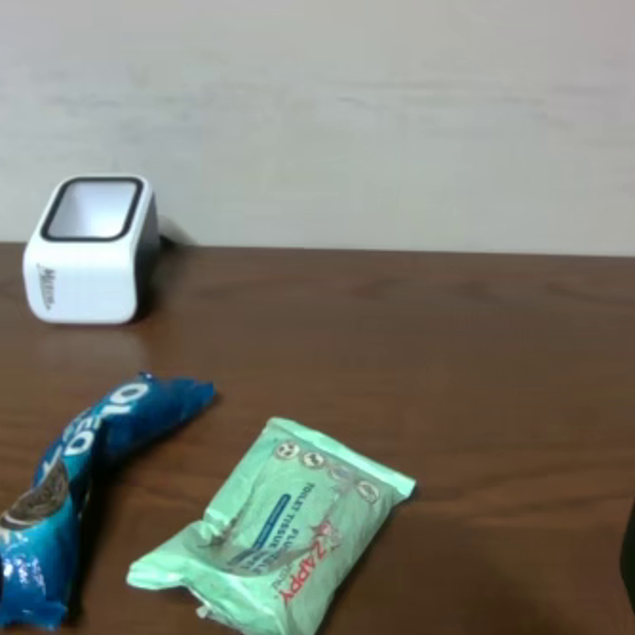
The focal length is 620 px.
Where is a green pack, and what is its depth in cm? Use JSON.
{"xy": [263, 558], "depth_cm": 25.7}
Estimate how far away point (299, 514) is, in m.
0.28
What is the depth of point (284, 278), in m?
0.56
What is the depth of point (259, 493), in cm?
29.1
